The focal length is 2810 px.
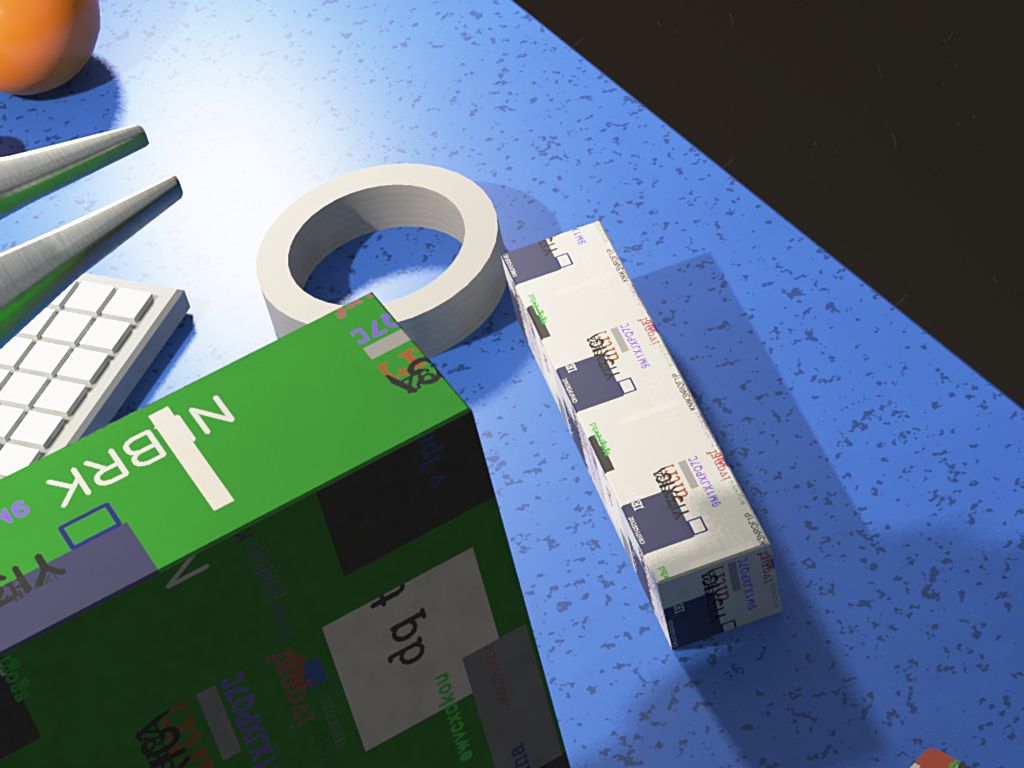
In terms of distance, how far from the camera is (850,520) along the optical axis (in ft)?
3.432

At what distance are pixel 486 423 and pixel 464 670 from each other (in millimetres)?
326

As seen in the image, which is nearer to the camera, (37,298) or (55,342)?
(37,298)

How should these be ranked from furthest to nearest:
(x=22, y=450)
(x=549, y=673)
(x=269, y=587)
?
1. (x=22, y=450)
2. (x=549, y=673)
3. (x=269, y=587)

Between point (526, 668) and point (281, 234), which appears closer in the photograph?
point (526, 668)

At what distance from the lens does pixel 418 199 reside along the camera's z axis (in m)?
1.203

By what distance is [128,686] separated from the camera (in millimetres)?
739

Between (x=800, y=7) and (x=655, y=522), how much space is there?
4.931ft

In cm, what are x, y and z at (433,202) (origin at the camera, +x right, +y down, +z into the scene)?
(-3.3, -7.7, 119.9)

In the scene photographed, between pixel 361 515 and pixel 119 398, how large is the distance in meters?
0.436

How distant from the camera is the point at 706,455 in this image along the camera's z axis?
1.032 meters

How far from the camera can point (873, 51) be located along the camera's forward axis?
2.390 meters

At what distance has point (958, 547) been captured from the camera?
1.027m

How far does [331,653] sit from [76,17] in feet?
1.995

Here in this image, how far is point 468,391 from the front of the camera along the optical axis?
44.69 inches

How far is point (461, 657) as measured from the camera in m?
0.797

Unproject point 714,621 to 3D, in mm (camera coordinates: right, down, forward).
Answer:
(73, 86, 1013)
